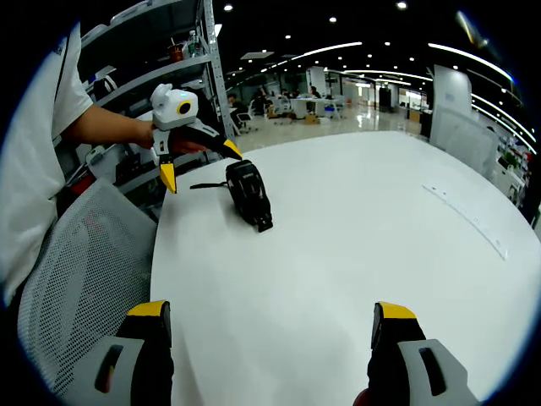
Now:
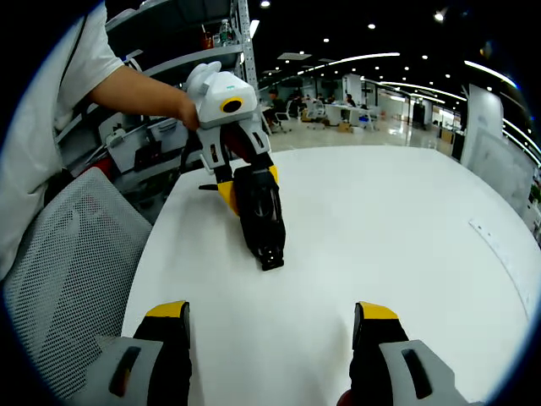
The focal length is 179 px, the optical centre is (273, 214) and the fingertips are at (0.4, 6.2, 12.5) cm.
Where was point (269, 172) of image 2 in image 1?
[252, 165]
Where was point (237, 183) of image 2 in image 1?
[229, 175]
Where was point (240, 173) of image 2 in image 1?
[233, 169]
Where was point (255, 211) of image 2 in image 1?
[246, 191]
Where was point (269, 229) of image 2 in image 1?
[258, 204]
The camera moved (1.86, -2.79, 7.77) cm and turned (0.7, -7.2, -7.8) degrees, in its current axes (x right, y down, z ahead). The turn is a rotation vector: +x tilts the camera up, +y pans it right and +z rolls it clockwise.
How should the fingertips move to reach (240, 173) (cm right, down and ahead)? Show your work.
Same point in image 1: (233, 169)
Lens distortion: small
Without the rotation = (233, 169) rotated by (-0.7, 7.2, 7.8) degrees = (262, 169)
Disparity in x = 262 − 240 = 22 px
Pixels from centre = 262 − 273 = -11 px
Depth = (focal length × move right − pixels from centre × move ahead) / disparity = (179 × 1.86 − (-11) × 7.77) / 22 = (332.94 − (-85.47)) / 22 = 418.41 / 22 = 19.0 cm
Right of the camera ≈ -3.6 cm
Down from the camera ≈ -4.5 cm
Offset = (right, down, depth) − fingertips = (-3.6, -4.5, 19.0) − (0.4, 6.2, 12.5) = (-4.0, -10.7, 6.5) cm
If I closed now, would that point be between the fingertips? no
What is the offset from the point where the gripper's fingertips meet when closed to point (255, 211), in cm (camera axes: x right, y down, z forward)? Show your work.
Same point in image 1: (246, 191)
Lens distortion: too large to triangulate
Estimated depth ≈ 18.7 cm
Right of the camera = (x − centre x) × depth / focal length = (255 − 273) × 18.7 / 179 = -1.9 cm
Down from the camera = (y − centre y) × depth / focal length = (211 − 214) × 18.7 / 179 = -0.3 cm
Offset = (right, down, depth) − fingertips = (-1.9, -0.3, 18.7) − (0.4, 6.2, 12.5) = (-2.3, -6.5, 6.2) cm
If I closed now, would that point be between the fingertips? no
